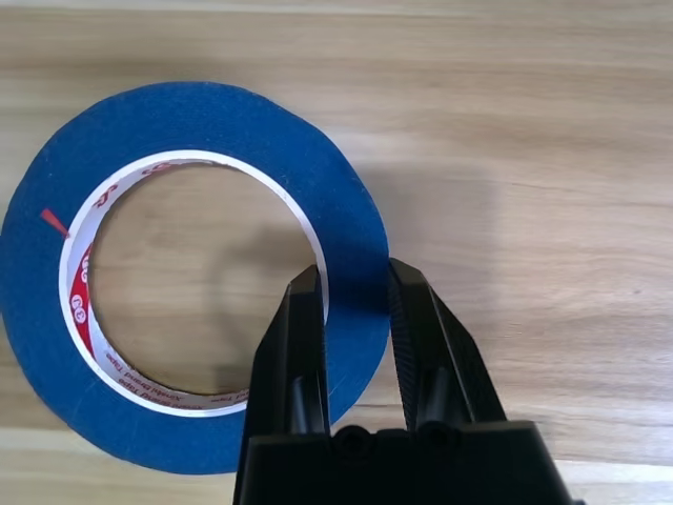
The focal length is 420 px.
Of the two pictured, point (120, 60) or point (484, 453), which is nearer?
point (484, 453)

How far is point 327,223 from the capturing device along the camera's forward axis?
0.131 m

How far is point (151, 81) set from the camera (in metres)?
0.148

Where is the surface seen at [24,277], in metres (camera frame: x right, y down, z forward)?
(-0.098, 0.008, 0.132)

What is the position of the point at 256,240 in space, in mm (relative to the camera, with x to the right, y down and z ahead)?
(-28, -4, 156)

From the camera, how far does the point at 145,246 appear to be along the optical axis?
156 mm

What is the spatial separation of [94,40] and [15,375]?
130 millimetres

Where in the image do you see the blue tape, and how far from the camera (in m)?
(190, 274), 0.157 m

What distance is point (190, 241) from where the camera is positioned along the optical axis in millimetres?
156

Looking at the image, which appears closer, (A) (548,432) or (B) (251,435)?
(B) (251,435)

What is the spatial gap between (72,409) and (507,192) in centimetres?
17.0

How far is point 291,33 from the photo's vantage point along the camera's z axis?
14.7 centimetres

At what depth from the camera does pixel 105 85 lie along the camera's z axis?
0.482ft

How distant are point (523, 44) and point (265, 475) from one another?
16.1cm

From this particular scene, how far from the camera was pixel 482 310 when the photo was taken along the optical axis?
15.6 cm

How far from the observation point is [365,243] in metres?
0.133

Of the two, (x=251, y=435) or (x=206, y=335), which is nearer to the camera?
(x=251, y=435)

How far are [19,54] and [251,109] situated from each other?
3.57 inches
